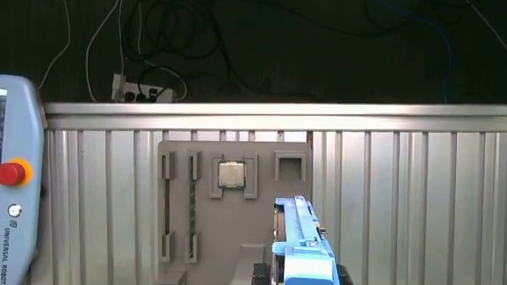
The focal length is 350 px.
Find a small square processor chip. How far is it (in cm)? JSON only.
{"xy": [230, 174], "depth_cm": 46.0}
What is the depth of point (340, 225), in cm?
48.4
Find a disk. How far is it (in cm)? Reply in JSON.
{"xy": [302, 259], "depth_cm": 12.9}
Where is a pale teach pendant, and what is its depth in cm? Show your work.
Position in the image: (18, 194)
Edge pixels: (23, 77), (23, 281)
Size in the image = 281 - 77 = 204 px
Actual size ≈ 27.0 cm
Distance from the camera = focal length * actual size / size in the image = 350 * 27.0 / 204 = 46.3 cm
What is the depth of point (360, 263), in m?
0.485
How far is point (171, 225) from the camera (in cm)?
47.4
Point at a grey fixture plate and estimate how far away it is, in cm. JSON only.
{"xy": [177, 219], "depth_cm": 47.3}
